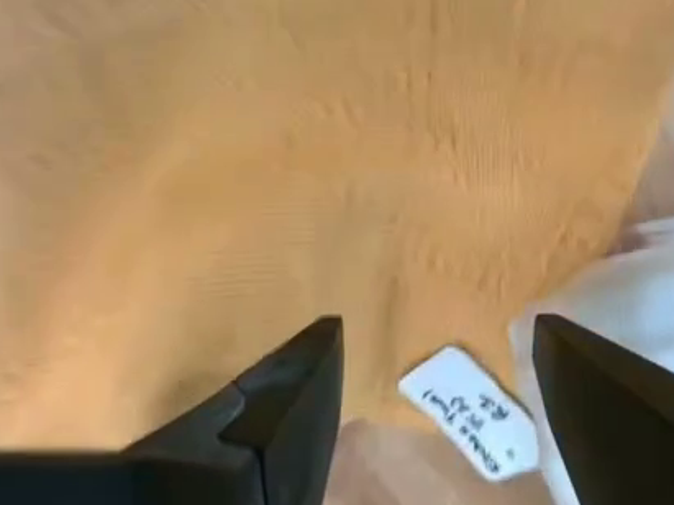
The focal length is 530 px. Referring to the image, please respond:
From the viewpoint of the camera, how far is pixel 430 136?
153mm

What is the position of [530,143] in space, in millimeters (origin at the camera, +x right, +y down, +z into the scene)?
(57, -32, 151)

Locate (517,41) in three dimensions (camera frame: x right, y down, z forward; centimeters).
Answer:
(5.0, -5.8, 14.1)

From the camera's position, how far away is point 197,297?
0.181 meters

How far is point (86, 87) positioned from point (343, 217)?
0.082 meters

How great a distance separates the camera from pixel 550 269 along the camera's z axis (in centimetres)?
16.4

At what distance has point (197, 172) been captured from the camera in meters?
0.166

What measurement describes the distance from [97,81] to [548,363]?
0.141 metres

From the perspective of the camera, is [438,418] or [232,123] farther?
[438,418]

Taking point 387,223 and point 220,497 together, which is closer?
point 220,497

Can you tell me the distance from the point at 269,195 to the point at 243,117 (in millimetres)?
25

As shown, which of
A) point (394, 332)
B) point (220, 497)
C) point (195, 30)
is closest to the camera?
point (220, 497)

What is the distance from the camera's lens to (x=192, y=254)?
6.96 inches

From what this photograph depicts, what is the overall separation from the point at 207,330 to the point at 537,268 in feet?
0.366

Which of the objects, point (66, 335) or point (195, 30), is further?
point (66, 335)

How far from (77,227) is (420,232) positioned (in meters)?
0.108

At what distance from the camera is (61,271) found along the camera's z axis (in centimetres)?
18.0

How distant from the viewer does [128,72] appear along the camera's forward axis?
0.506 ft

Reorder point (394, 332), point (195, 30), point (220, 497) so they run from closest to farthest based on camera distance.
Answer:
point (220, 497), point (195, 30), point (394, 332)

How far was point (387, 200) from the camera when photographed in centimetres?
16.3

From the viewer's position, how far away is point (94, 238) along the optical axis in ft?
0.576

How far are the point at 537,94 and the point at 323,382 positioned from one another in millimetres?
106

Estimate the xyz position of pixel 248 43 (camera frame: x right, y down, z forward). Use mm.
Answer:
(-24, -57, 148)
